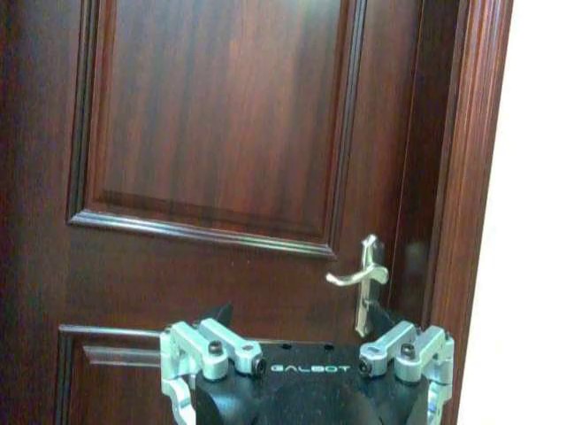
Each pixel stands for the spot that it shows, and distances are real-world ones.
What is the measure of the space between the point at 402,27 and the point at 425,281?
0.35 m

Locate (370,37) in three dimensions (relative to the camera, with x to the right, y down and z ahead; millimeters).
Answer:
(152, -241, 524)

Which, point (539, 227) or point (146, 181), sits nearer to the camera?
point (146, 181)

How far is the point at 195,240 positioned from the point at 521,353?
588 millimetres

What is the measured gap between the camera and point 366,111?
529 millimetres

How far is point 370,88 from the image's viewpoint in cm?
52.9

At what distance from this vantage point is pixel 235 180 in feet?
1.61

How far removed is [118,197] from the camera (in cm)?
45.4

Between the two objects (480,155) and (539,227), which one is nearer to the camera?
(480,155)

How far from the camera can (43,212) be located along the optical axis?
0.43 metres

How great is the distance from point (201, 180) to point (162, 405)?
0.962ft

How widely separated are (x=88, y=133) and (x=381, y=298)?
1.767 ft

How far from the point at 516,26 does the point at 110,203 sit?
0.69 m

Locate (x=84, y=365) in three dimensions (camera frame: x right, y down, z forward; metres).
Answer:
(-0.324, 0.181, 0.453)

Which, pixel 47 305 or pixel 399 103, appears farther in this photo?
pixel 399 103

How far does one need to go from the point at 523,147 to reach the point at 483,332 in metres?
0.25

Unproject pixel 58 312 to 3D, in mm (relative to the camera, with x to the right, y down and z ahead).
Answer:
(-355, 116, 442)

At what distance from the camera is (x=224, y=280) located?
49.0 centimetres

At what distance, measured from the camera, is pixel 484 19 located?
1.448 feet

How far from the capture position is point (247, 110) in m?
0.49

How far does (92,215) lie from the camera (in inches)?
17.50
